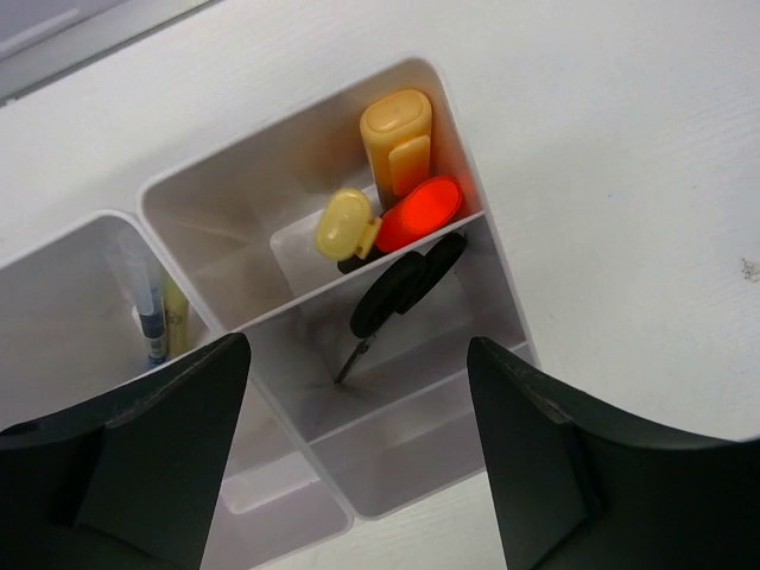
Judging by the image, which way, down or up, should the yellow stick at (x=398, y=137) go to reach the blue-tipped pen at (x=149, y=321)? Down.
State which way the blue-tipped pen at (x=149, y=321) must move sideways for it to be horizontally centred in the photo. Right.
Hey, the gripper's getting a bit close to the orange marker at (x=418, y=214) — which way should it scoot sideways to back off? Left.
